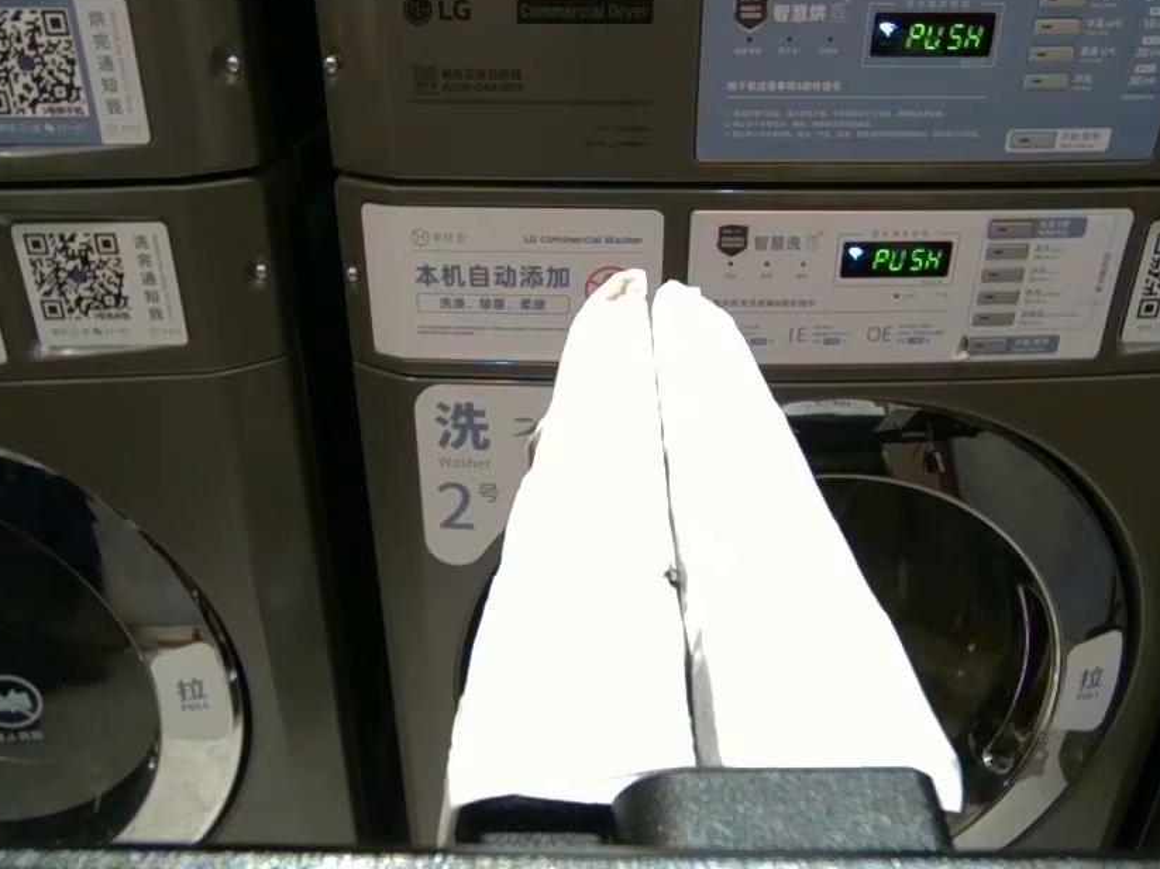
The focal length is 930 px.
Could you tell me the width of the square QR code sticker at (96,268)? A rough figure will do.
96 mm
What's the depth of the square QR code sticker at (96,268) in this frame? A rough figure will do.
594 mm
